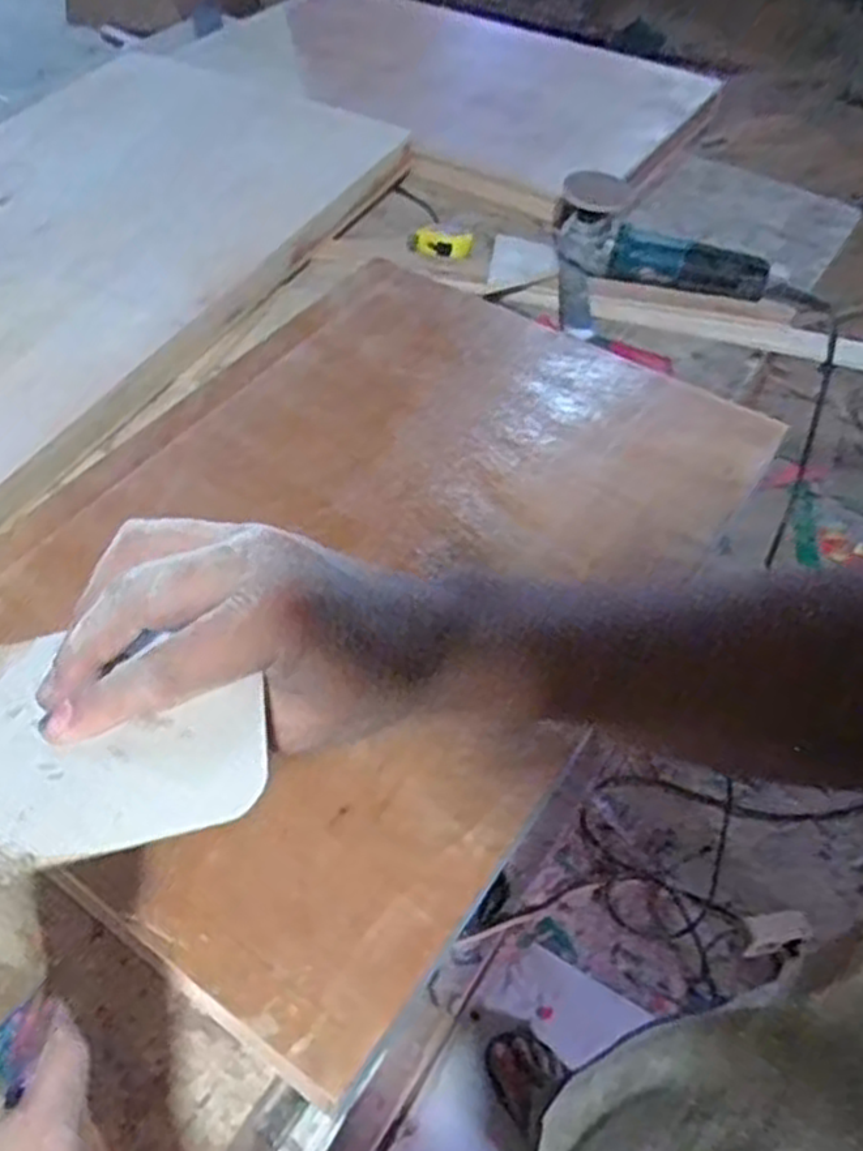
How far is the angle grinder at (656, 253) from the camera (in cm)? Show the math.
Endpoints: (554, 229), (769, 262)
True size: about 26.3 cm
Size in pixels = sqrt((769 - 554)^2 + (262 - 229)^2) = 218 px
Focal length: about 930 px
Distance = focal length * true size / size in pixels = 930 * 26.3 / 218 = 112.2 cm
